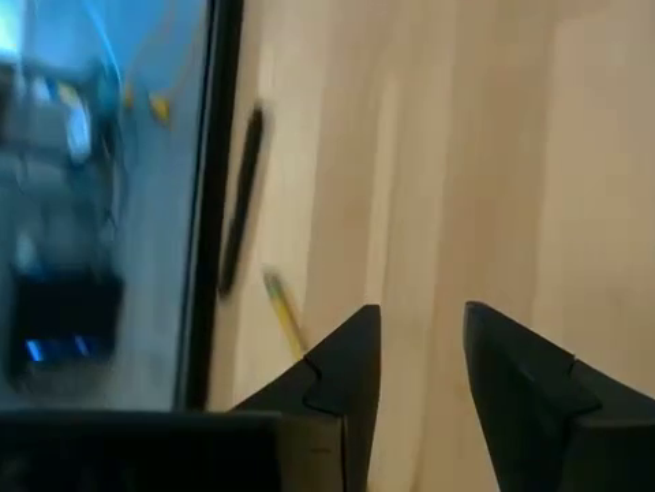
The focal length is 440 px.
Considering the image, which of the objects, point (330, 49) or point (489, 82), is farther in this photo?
point (330, 49)

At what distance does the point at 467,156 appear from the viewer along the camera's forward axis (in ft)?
0.69

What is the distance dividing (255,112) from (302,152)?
2.54 inches

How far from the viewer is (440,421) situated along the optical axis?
20.6cm

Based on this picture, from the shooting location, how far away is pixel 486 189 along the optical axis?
0.661ft

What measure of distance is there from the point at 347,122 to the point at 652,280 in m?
0.18

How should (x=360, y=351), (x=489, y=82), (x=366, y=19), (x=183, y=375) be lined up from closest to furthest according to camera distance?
(x=360, y=351), (x=489, y=82), (x=366, y=19), (x=183, y=375)

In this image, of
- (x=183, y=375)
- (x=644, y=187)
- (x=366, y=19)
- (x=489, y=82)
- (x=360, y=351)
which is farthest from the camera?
(x=183, y=375)

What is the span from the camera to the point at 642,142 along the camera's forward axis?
15.8cm

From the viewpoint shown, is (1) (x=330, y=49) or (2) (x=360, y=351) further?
(1) (x=330, y=49)

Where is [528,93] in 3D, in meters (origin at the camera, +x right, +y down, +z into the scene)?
(0.091, -0.069, 0.192)

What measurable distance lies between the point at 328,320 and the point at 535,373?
20.1cm

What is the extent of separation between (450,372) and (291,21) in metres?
0.26

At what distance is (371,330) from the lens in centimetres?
9.1

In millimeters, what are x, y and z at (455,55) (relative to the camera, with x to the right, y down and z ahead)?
(65, -97, 221)

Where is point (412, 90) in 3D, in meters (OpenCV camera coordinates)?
(0.047, -0.084, 0.238)

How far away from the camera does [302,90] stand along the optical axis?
30.3cm

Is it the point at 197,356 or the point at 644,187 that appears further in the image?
the point at 197,356

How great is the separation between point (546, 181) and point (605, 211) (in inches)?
1.08

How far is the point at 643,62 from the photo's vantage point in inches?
6.30

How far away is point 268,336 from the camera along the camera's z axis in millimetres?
301

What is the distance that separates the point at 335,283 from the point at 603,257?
14.5cm

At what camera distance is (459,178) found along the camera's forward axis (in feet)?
0.70
